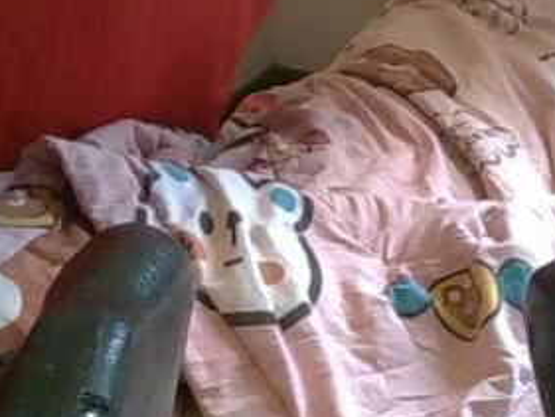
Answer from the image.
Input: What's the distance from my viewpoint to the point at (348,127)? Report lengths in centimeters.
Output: The depth is 94.6 centimeters.
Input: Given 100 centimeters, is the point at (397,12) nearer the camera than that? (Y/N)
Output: N
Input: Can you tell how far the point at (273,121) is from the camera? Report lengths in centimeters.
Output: Depth: 101.6 centimeters.
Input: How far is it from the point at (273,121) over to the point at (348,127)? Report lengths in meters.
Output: Around 0.114 meters.
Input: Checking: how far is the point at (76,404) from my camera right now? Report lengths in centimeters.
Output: It's 6.4 centimeters away.
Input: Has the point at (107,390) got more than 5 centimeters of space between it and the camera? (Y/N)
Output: Y
